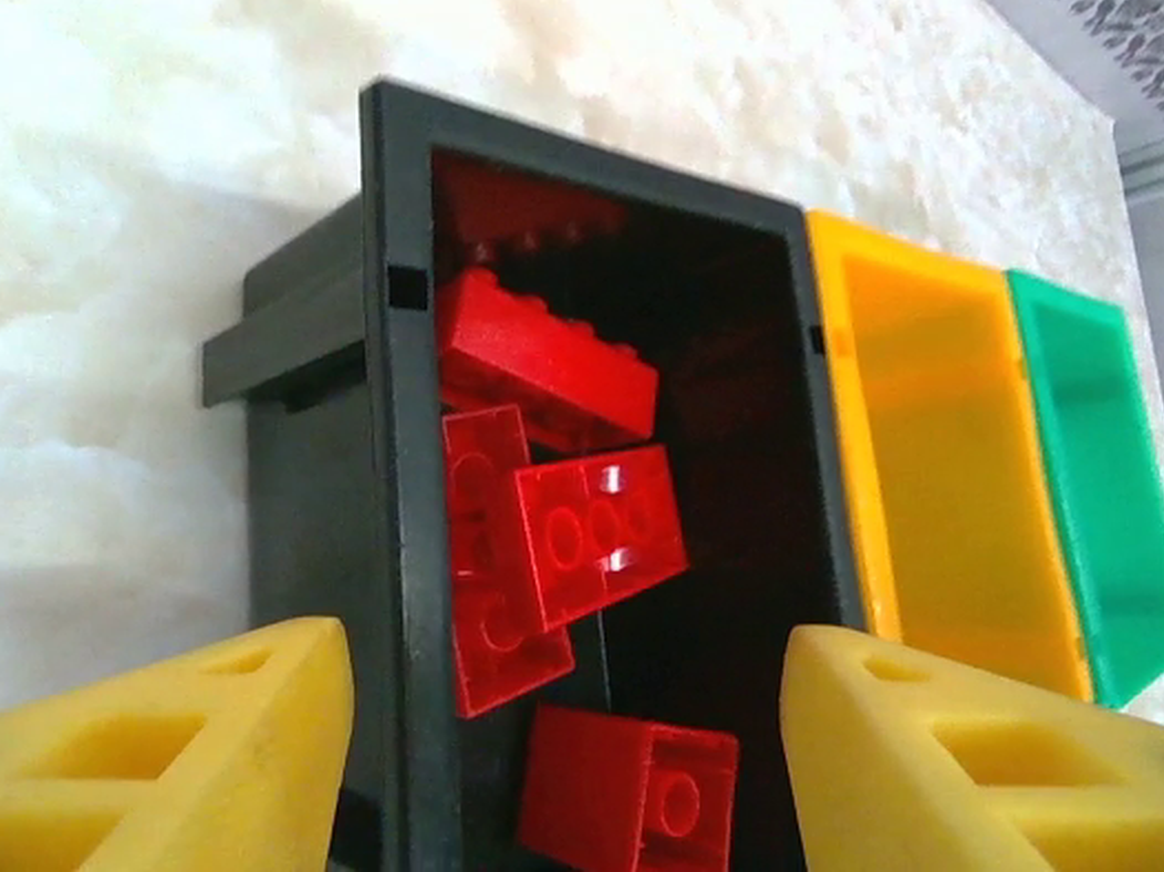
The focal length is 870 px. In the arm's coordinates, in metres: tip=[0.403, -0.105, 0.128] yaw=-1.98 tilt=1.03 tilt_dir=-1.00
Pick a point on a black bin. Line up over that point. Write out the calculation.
Black bin: at (687, 268)
Where the gripper would land: (394, 661)
Gap right in the image ≈ 0.086 m
Gap up in the image ≈ 0.091 m
Image right, in the arm's axes = (cos(yaw), sin(yaw)) = (cos(-1.98), sin(-1.98)) = (-0.398, -0.917)
Image up, in the arm's axes = (-sin(yaw), cos(yaw)) = (0.917, -0.398)
Move = gap right × image right + gap up × image up = 0.086 × (-0.398, -0.917) + 0.091 × (0.917, -0.398) = (0.049, -0.115) m
Goal = tip + move = (0.403, -0.105) + (0.049, -0.115) = (0.452, -0.220) m
Distance to move = √(0.049² + (-0.115)²) = 0.125 m
Lined up already (within 0.02 m)? 0.125 ≥ 0.02, so no
